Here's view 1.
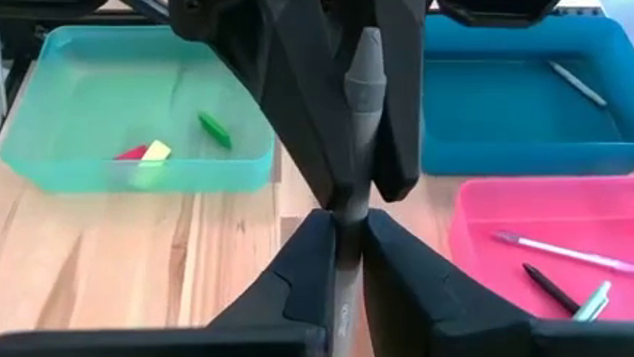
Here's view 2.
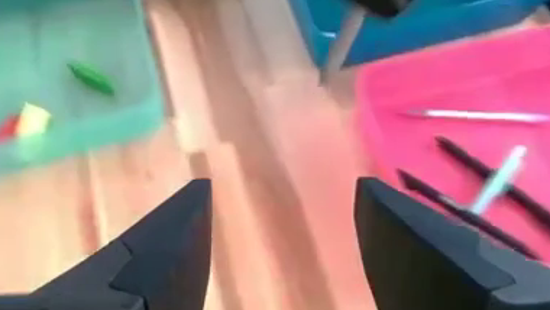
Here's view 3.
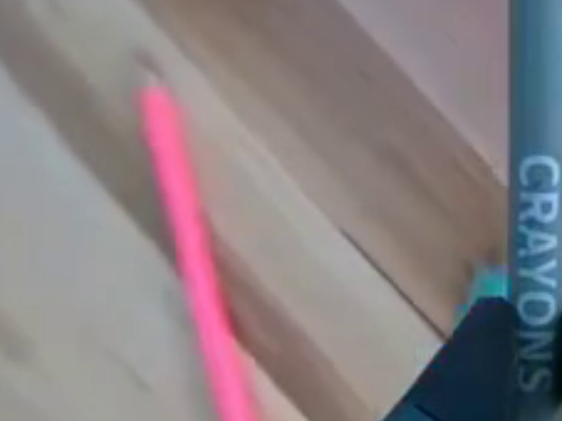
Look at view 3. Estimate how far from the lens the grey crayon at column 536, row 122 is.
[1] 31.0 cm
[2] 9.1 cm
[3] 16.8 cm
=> [2] 9.1 cm
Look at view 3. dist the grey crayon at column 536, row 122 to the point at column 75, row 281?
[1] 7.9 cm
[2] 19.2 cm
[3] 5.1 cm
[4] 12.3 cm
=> [2] 19.2 cm
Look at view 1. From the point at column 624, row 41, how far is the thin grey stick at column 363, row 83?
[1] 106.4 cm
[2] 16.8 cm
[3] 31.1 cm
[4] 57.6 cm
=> [4] 57.6 cm
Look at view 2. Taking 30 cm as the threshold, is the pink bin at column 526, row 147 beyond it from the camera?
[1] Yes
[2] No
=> [1] Yes
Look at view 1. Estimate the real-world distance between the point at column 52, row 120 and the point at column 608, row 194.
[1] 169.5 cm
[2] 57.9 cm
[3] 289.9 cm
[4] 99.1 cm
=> [2] 57.9 cm
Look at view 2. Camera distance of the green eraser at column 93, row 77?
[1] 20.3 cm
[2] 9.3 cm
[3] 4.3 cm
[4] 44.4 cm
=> [4] 44.4 cm
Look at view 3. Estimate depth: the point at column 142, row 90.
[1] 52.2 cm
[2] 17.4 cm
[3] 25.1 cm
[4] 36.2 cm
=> [3] 25.1 cm
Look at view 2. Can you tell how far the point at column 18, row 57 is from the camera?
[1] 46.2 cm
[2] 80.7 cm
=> [1] 46.2 cm
